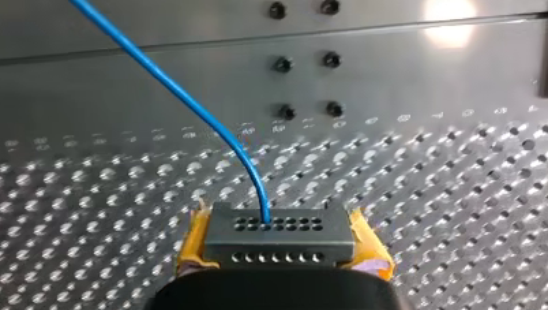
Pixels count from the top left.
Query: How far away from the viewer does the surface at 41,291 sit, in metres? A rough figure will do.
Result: It's about 0.32 metres away.
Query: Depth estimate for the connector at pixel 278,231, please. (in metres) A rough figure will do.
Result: Close to 0.11 metres.
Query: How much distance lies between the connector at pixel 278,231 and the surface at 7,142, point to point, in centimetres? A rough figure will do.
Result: About 24 centimetres, straight-line.
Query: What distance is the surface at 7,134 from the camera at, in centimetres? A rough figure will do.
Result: Close to 27 centimetres.
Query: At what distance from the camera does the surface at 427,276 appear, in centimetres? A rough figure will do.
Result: I'd say 31 centimetres.
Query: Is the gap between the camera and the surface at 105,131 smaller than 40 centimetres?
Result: yep
